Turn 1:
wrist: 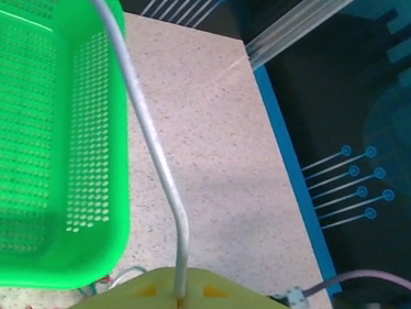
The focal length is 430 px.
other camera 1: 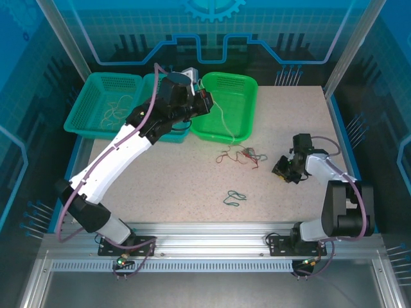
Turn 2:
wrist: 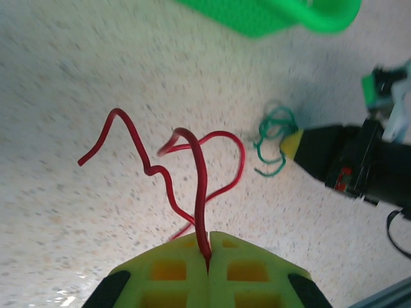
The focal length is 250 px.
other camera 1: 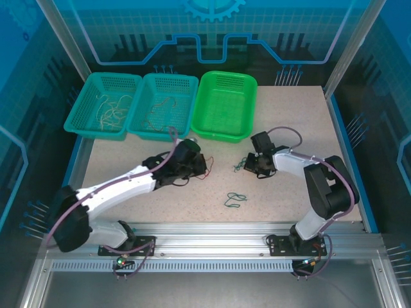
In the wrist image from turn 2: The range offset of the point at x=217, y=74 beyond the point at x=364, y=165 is 61 millimeters.
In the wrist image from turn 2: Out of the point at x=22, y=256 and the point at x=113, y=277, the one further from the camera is the point at x=22, y=256.
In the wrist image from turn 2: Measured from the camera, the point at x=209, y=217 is 247 millimeters away.
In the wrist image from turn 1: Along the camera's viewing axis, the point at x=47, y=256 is 425 millimeters out.
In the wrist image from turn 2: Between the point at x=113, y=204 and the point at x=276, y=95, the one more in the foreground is the point at x=113, y=204.
